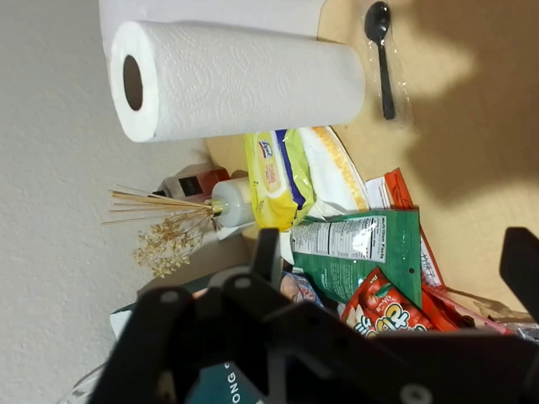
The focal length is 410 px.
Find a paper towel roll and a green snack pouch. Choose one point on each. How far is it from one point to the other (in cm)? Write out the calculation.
Paper towel roll: pixel (208, 80), depth ≈ 36.0 cm
Green snack pouch: pixel (352, 243), depth ≈ 53.6 cm
Offset across the image ≈ 21.3 cm
Depth offset = 53.6 - 36.0 = 17.6 cm
Straight-line distance = sqrt(offset across the image^2 + depth offset^2) = sqrt(21.3^2 + 17.6^2) = 27.6 cm
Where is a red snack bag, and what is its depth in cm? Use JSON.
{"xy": [380, 312], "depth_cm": 50.8}
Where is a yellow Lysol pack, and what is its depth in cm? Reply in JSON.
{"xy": [281, 181], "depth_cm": 59.5}
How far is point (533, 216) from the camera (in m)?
0.42
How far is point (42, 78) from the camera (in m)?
0.65
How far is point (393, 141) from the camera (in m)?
0.51
